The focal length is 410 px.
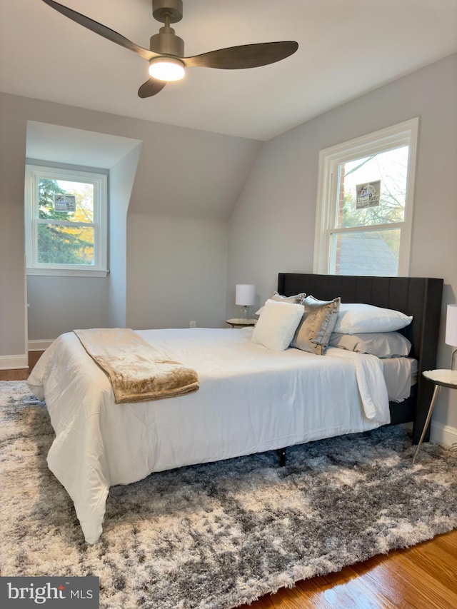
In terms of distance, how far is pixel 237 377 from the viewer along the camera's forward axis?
7.18 feet

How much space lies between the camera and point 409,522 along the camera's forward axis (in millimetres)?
1907

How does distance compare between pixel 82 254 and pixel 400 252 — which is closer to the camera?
pixel 400 252

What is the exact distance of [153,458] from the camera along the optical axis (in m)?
1.96

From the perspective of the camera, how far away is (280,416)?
7.47ft

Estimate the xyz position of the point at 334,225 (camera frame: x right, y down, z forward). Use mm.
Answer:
(977, -730, 3770)

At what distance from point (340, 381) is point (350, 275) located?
4.42ft

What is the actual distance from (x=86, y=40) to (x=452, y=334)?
286 cm

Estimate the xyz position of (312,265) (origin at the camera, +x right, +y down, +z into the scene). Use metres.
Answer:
(0.81, -0.38, 3.94)

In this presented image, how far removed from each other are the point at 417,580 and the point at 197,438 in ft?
3.54

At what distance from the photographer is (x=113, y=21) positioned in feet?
7.91

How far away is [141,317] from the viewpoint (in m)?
5.15

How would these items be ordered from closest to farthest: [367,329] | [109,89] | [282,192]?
[367,329], [109,89], [282,192]

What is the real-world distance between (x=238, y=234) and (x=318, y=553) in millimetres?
4106

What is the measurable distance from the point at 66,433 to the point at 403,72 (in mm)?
3197

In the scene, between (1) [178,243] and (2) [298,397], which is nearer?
(2) [298,397]

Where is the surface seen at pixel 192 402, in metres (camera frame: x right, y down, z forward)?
(-0.18, 0.49, 2.04)

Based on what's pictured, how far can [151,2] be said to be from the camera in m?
2.22

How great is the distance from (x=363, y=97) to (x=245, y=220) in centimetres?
207

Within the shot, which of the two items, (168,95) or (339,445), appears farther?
(168,95)

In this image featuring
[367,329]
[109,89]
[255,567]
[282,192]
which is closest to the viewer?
[255,567]

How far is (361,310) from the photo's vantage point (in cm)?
285

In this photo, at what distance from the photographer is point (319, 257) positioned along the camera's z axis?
3854 millimetres
